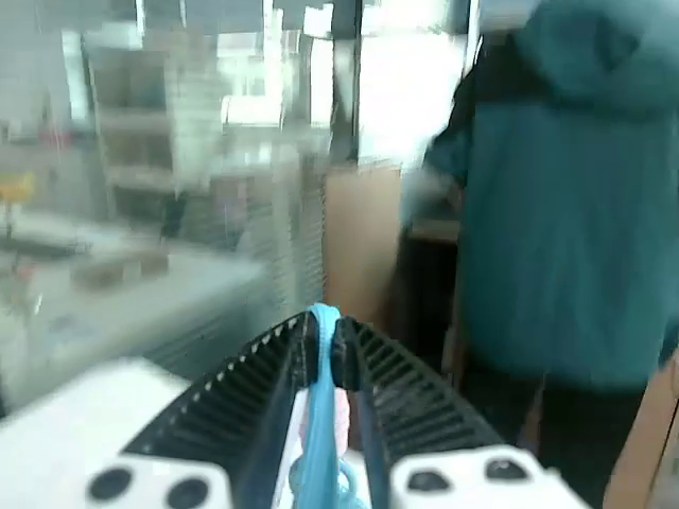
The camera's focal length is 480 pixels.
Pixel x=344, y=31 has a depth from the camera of 53.2 in.
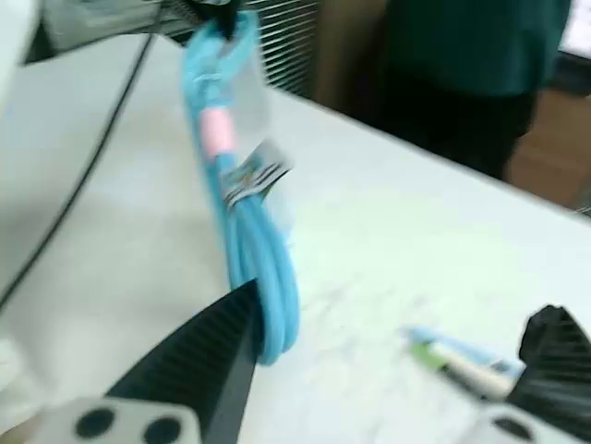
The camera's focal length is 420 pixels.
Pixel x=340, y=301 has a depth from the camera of 14.2 in.
